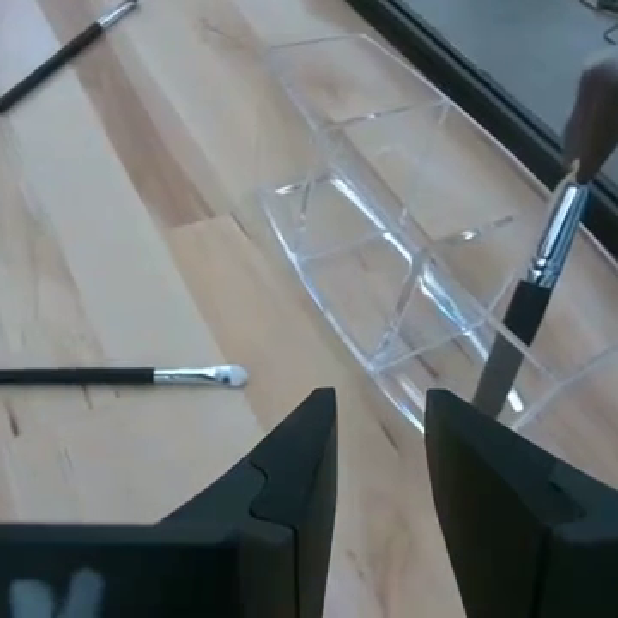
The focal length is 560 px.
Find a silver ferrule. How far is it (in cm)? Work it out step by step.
Pixel: (550, 258)
Edge pixels: (540, 285), (576, 184)
Apparent size = √((576 - 540)² + (285 - 184)²) = 107 px
Actual size ≈ 3.4 cm
Depth = focal length × actual size / apparent size = 560 × 3.4 / 107 = 17.8 cm
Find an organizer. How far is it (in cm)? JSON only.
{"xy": [404, 205], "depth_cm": 31.1}
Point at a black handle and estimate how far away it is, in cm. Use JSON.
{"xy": [91, 33], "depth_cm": 35.6}
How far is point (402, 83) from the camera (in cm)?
38.8
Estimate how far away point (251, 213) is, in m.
0.29
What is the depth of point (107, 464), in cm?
19.9
